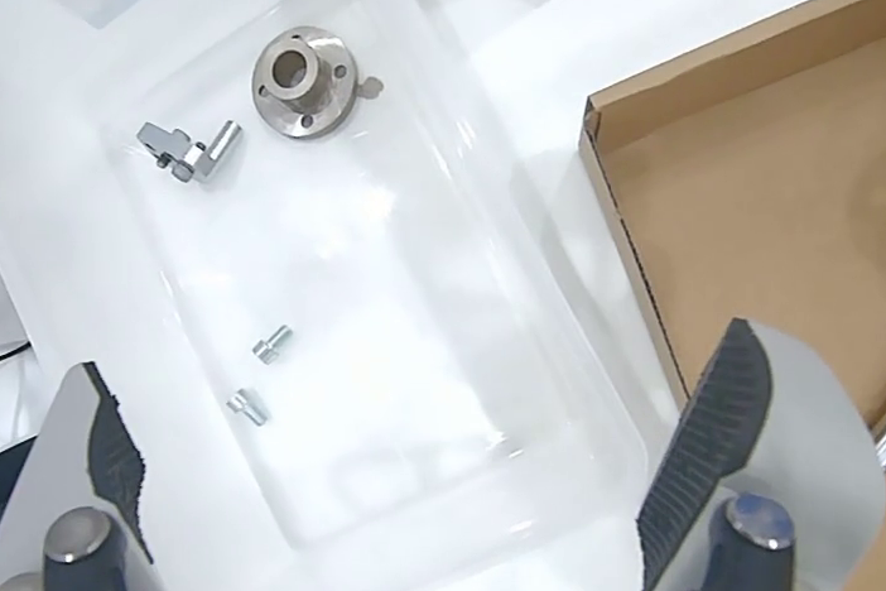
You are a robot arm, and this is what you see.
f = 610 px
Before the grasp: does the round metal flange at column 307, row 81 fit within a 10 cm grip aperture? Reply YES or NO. YES
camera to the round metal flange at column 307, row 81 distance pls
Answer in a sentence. As far as I can tell, the round metal flange at column 307, row 81 is 30.2 cm from the camera.
